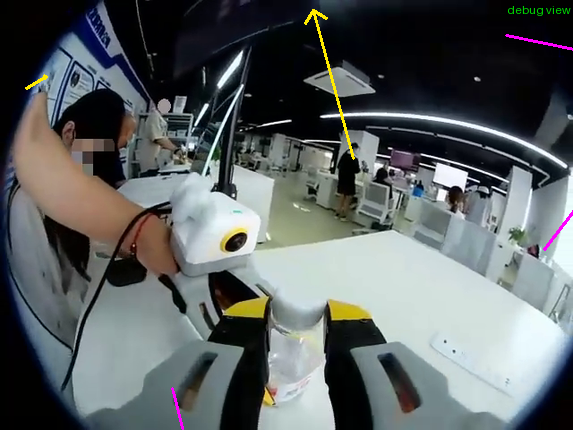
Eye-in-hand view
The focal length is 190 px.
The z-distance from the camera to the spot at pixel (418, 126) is 3.82 meters.
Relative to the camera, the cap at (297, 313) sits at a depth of 0.10 meters.
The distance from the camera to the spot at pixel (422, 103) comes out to 2.48 meters.
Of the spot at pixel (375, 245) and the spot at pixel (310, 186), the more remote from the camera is the spot at pixel (310, 186).
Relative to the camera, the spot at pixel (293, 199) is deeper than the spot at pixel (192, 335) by 4.22 meters.
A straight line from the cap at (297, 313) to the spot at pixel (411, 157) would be 3.71 meters long.
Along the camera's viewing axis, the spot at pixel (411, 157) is 2.89 meters out.
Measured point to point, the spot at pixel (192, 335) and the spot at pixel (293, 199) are 4.26 meters apart.
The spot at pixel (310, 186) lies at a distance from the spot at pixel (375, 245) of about 4.07 meters.
